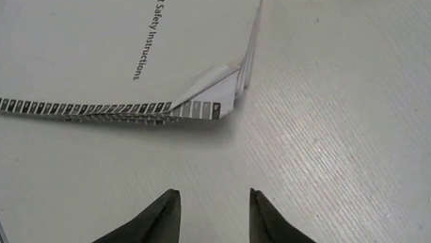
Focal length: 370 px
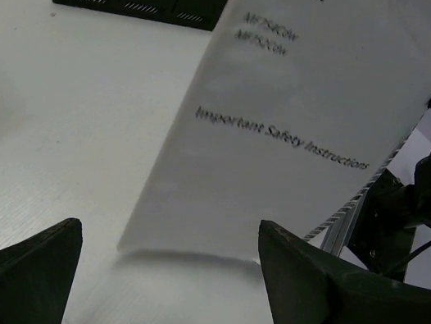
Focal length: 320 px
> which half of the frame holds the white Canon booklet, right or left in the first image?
left
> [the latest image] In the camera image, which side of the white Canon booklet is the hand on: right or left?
left
